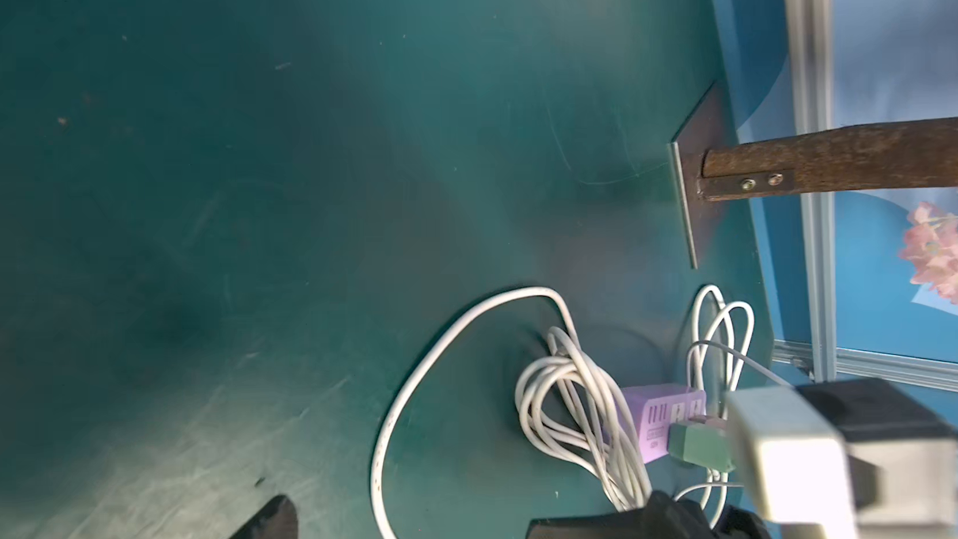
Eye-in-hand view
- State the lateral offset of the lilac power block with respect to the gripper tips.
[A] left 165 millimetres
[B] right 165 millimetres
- B
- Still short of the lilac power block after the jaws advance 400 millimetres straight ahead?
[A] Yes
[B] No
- B
